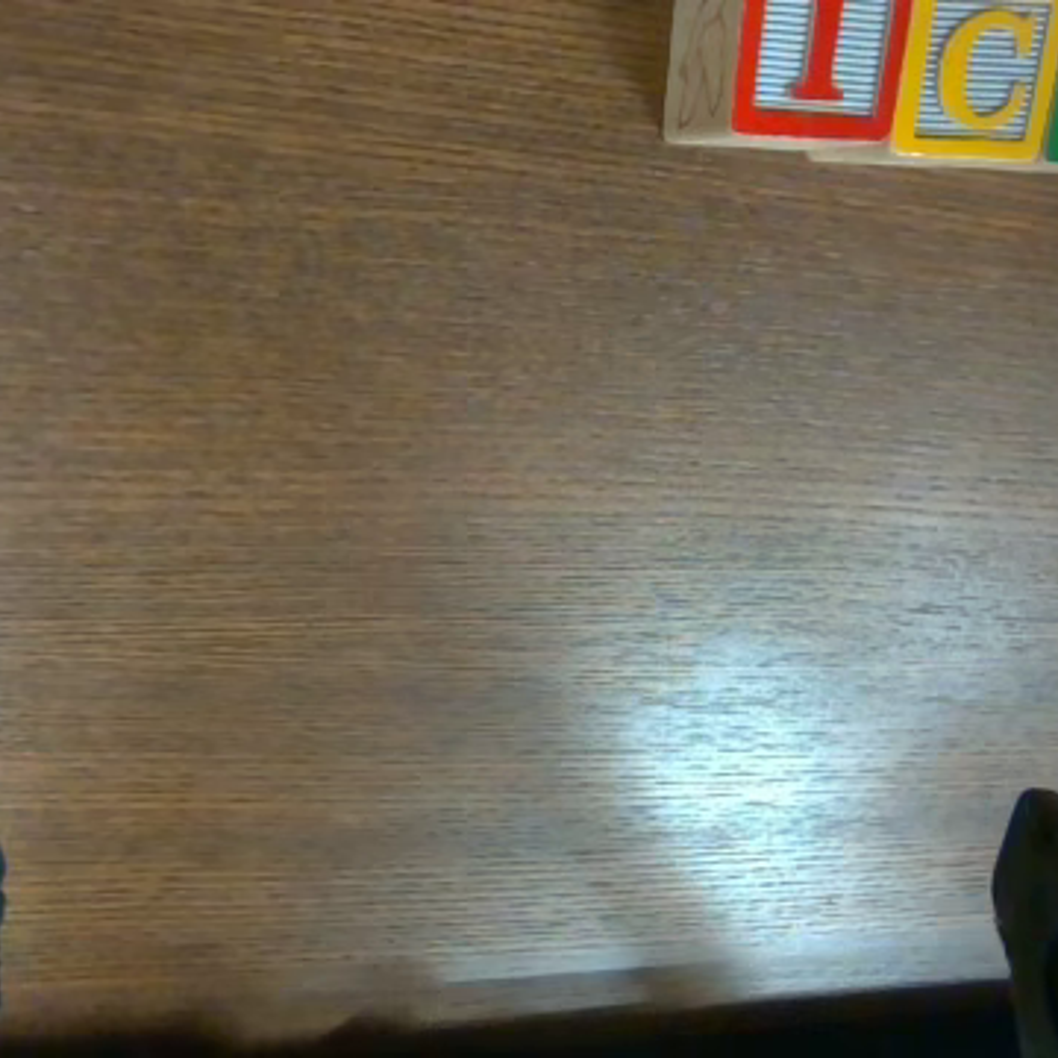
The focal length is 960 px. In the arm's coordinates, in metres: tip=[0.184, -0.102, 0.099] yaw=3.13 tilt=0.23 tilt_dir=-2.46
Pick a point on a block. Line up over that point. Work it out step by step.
Block: at (980, 42)
Going straight down, the gripper lands at: (368, 529)
Offset right in the image: about 0.104 m
Offset up in the image: about 0.092 m
Image right, in the arm's axes = (cos(yaw), sin(yaw)) = (cos(3.13), sin(3.13)) = (-1.000, 0.012)
Image up, in the arm's axes = (-sin(yaw), cos(yaw)) = (-0.012, -1.000)
Move = offset right * image right + offset up * image up = 0.104 * (-1.000, 0.012) + 0.092 * (-0.012, -1.000) = (-0.105, -0.091) m
Target = tip + move = (0.184, -0.102) + (-0.105, -0.091) = (0.079, -0.193) m
Distance to move = sqrt((-0.105)^2 + (-0.091)^2) = 0.139 m
Lined up before the move (within 0.02 m)? 0.139 >= 0.02, so no
